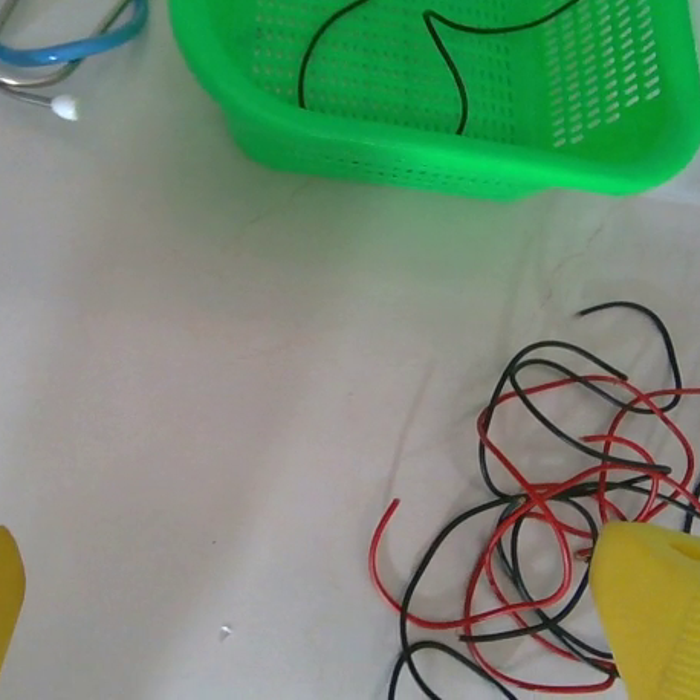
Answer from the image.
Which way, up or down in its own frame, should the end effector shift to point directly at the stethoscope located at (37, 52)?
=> up
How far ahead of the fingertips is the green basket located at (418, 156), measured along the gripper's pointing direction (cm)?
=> 19.2 centimetres
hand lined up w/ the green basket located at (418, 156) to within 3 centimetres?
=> no
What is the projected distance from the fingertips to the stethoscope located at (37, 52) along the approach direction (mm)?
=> 260 millimetres
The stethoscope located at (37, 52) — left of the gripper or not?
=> yes
